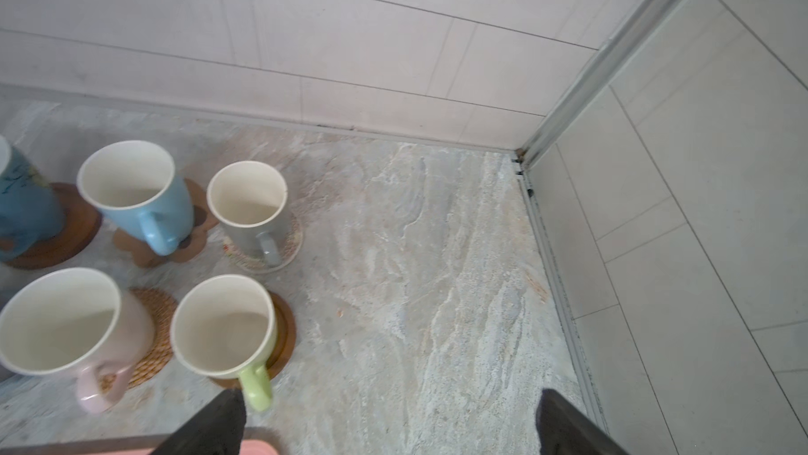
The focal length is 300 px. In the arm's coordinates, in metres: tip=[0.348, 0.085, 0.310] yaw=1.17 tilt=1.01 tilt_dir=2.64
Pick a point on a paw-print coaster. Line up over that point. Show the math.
Paw-print coaster: at (193, 234)
Where the gripper would land: (336, 420)
Offset right in the picture ≈ -0.206 m
Offset up in the picture ≈ 0.202 m
Picture right, in the arm's axes = (cos(yaw), sin(yaw)) = (cos(1.17), sin(1.17)) = (0.390, 0.921)
Picture up, in the arm's axes = (-sin(yaw), cos(yaw)) = (-0.921, 0.390)
Move = offset right × picture right + offset up × picture up = -0.206 × (0.390, 0.921) + 0.202 × (-0.921, 0.390) = (-0.266, -0.111) m
New position = tip + move = (0.348, 0.085) + (-0.266, -0.111) = (0.082, -0.026) m
Length of the move = √((-0.266)² + (-0.111)²) = 0.288 m
Already lined up (within 0.02 m)? 0.288 ≥ 0.02, so no
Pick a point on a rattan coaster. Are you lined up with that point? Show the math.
Rattan coaster: at (161, 335)
Where the gripper would land: (336, 420)
Offset right in the picture ≈ -0.207 m
Offset up in the picture ≈ 0.081 m
Picture right, in the arm's axes = (cos(yaw), sin(yaw)) = (cos(1.17), sin(1.17)) = (0.390, 0.921)
Picture up, in the arm's axes = (-sin(yaw), cos(yaw)) = (-0.921, 0.390)
Move = offset right × picture right + offset up × picture up = -0.207 × (0.390, 0.921) + 0.081 × (-0.921, 0.390) = (-0.155, -0.159) m
New position = tip + move = (0.348, 0.085) + (-0.155, -0.159) = (0.193, -0.074) m
Length of the move = √((-0.155)² + (-0.159)²) = 0.222 m
Lined up (within 0.02 m)? 0.222 ≥ 0.02, so no
